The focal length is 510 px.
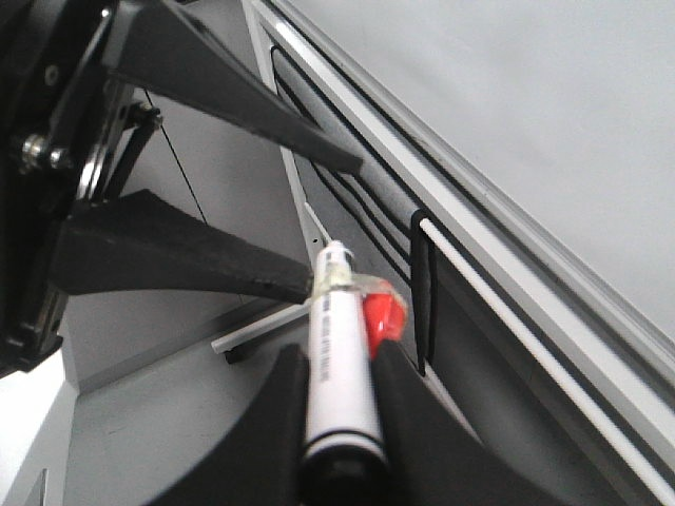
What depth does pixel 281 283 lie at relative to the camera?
0.494 feet

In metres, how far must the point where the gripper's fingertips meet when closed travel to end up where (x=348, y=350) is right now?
0.018

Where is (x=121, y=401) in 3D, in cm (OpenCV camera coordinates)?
(-50.0, 36.1, 118.3)

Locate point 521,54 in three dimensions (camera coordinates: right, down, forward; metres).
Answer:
(0.086, -0.090, 0.248)

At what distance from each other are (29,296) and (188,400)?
3.562 ft

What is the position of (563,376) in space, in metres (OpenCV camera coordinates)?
(0.145, 0.088, 0.339)

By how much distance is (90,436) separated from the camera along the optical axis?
3.730 ft

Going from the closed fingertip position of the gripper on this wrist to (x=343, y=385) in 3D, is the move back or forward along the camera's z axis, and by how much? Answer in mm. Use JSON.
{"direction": "back", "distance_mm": 26}

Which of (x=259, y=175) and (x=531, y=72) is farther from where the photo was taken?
(x=259, y=175)

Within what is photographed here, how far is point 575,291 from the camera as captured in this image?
0.916ft

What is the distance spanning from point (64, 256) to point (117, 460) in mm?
1122

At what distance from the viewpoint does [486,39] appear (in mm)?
268

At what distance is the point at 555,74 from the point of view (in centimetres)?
23.3

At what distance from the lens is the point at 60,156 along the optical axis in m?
0.140

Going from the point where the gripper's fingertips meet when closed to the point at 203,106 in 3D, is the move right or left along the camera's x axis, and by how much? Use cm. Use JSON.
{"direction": "left", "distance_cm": 3.7}

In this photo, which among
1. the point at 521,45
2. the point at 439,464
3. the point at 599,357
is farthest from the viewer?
the point at 599,357

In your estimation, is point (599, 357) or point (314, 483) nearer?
point (314, 483)

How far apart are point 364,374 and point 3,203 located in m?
0.103

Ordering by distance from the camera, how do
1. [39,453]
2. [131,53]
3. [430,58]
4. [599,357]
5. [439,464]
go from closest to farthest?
1. [439,464]
2. [131,53]
3. [599,357]
4. [430,58]
5. [39,453]

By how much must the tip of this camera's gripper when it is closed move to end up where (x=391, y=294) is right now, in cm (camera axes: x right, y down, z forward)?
(1.3, -1.7, 2.7)

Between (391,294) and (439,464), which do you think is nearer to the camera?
(439,464)

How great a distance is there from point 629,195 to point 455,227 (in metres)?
0.166

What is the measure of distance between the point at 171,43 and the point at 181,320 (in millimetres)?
1056

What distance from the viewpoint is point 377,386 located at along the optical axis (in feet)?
0.309

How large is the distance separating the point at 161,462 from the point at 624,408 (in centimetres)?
101.6

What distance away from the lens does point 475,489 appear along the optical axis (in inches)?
2.46

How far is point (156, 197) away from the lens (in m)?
0.175
